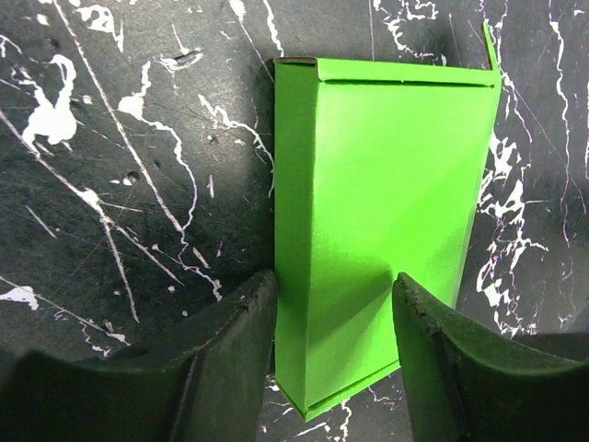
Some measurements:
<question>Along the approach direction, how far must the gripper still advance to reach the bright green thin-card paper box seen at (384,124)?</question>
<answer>20 mm.</answer>
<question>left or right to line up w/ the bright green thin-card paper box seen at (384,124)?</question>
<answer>Right.</answer>
